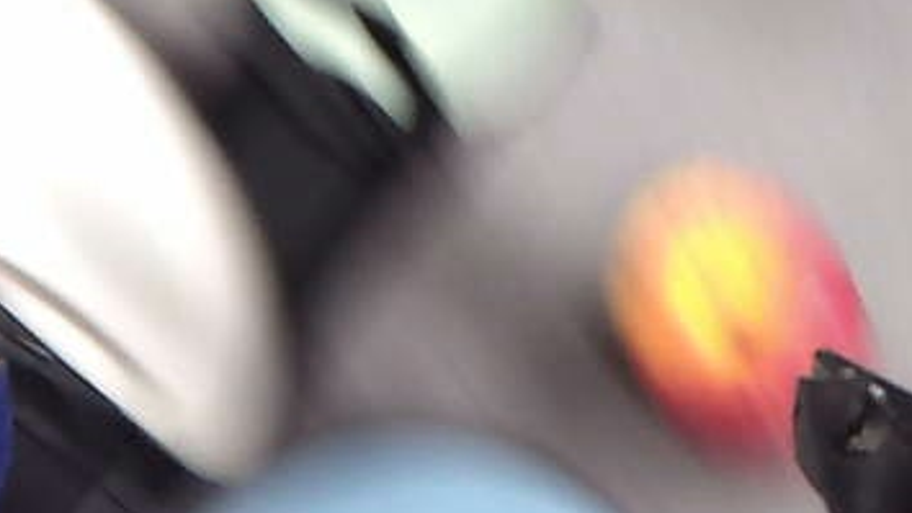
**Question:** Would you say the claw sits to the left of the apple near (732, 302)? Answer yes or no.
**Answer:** yes

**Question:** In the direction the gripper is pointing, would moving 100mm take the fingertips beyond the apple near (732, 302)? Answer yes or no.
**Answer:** no

